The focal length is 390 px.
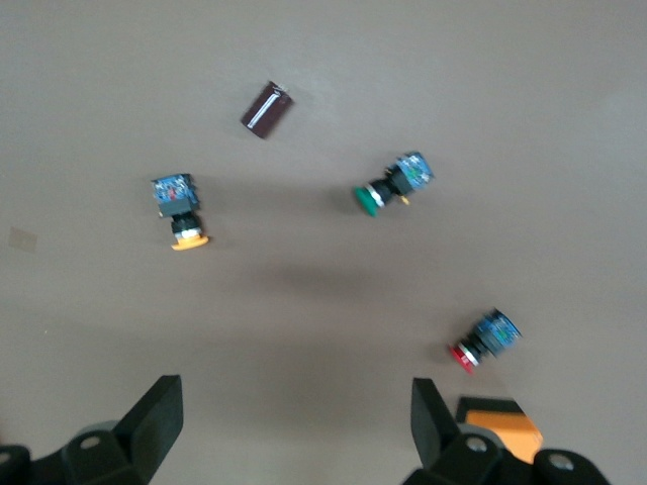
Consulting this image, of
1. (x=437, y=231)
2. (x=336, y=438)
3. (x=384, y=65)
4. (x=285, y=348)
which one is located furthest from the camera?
(x=336, y=438)

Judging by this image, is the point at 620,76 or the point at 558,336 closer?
the point at 620,76

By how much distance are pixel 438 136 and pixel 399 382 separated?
30.5cm

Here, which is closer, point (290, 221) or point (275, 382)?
point (290, 221)

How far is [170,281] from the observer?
461 millimetres

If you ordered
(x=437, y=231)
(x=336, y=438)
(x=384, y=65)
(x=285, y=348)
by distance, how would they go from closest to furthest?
(x=384, y=65)
(x=437, y=231)
(x=285, y=348)
(x=336, y=438)

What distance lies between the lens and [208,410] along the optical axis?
0.506 meters

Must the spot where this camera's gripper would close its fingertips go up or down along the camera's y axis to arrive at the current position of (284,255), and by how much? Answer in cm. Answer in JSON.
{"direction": "up", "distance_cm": 4.7}

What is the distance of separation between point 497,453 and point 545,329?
44.8 cm

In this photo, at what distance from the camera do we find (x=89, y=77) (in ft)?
1.319

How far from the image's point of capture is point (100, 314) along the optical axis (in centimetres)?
47.0

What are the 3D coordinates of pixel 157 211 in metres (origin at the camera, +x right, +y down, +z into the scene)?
(-0.190, -0.037, 0.440)

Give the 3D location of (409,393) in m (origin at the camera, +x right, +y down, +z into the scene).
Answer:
(0.108, 0.193, 0.504)

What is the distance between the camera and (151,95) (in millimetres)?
408

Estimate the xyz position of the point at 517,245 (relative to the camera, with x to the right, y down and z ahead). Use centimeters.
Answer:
(22.3, 0.1, 45.5)

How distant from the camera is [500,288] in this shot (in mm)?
468

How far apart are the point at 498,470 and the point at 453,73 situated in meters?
0.398

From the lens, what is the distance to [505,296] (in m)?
0.471

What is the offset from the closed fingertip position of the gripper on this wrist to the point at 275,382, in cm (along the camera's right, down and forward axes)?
(-5.4, 11.7, 33.4)

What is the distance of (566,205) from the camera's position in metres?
0.443

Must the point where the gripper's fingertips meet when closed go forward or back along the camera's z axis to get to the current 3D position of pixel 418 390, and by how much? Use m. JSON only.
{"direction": "back", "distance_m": 0.026}

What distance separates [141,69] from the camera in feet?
1.315

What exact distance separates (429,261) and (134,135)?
14.01 inches

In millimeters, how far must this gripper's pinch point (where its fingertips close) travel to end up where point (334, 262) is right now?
297

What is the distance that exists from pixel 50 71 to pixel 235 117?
19.4 centimetres

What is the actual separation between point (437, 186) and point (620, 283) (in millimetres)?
260
